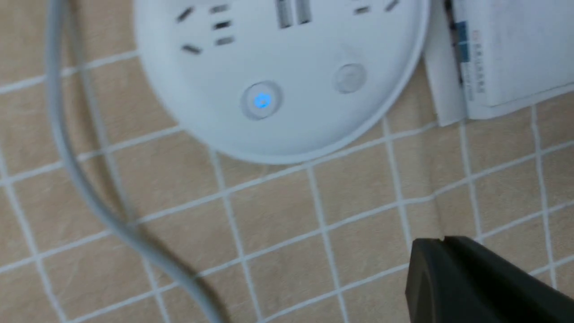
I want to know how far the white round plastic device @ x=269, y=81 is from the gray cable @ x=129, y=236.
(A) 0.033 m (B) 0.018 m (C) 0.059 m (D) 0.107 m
D
